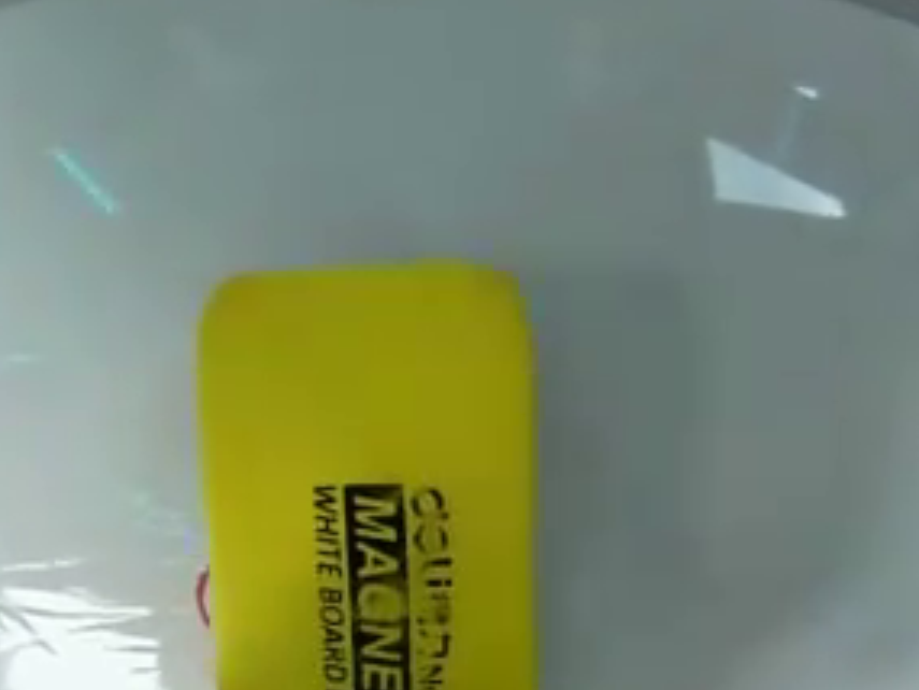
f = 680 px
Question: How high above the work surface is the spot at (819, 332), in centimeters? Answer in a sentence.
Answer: The spot at (819, 332) is 0.0 cm above the work surface.

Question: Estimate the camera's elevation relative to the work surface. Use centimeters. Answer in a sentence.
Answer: The camera is 12.3 cm above the work surface.

